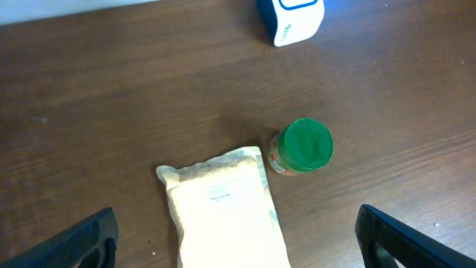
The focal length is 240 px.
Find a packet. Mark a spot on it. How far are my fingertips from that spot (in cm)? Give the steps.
Where the fingertips would meet: at (236, 219), depth ≈ 9.5 cm
Packet: at (222, 209), depth ≈ 32.3 cm
Forward = object depth − fingertip depth = 32.3 − 9.5 = 22.8 cm
Right of the fingertips ≈ -2.1 cm
Down from the fingertips ≈ 6.7 cm
Distance = √(forward² + right² + down²) = √(22.8² + (-2.1)² + 6.7²) = 23.9 cm
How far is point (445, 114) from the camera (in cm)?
45.0
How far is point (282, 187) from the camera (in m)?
0.365
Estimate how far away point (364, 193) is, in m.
0.383
